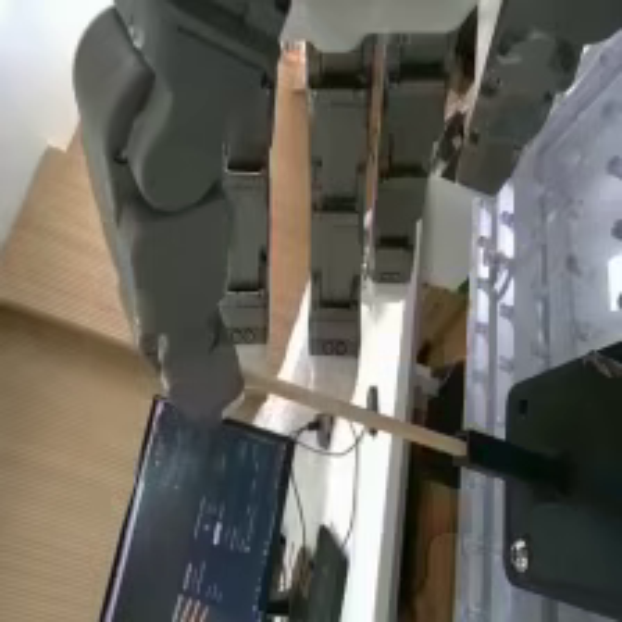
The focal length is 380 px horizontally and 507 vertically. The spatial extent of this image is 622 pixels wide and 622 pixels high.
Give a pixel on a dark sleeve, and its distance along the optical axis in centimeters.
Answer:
(515, 465), 15.2 centimeters

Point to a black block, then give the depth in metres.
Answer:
[570, 417], 0.148 metres

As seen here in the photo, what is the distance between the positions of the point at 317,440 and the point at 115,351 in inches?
80.67

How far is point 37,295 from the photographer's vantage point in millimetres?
2354

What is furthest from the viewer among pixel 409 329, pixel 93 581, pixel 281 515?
pixel 93 581

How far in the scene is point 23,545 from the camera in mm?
2159

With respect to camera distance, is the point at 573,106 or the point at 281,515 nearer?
the point at 573,106

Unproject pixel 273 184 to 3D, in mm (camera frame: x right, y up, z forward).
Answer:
(-324, 737, 2981)

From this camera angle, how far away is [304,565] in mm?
812

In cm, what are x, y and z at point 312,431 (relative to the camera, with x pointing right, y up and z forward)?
(-0.7, -23.9, 99.0)

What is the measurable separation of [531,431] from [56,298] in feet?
9.175

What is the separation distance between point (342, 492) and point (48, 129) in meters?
2.853

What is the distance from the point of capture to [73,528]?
221.9 centimetres

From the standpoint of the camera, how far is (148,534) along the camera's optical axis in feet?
2.582

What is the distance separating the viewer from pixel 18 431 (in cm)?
229.5

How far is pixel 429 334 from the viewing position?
86.08 inches

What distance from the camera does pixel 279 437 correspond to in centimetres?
83.0

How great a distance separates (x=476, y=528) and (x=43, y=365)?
2856 millimetres

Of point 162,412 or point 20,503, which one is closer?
point 162,412
